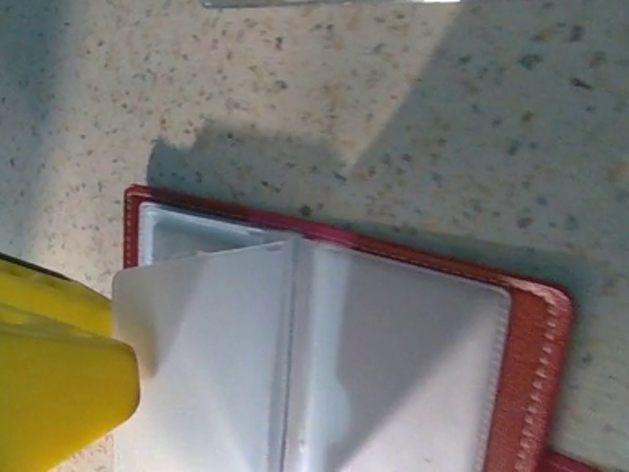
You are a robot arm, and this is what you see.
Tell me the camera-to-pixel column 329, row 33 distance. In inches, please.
7.0 inches.
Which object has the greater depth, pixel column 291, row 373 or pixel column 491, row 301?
Pixel column 291, row 373.
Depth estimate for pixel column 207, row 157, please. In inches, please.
8.3 inches.
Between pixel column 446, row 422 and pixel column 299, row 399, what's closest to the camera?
Pixel column 446, row 422.
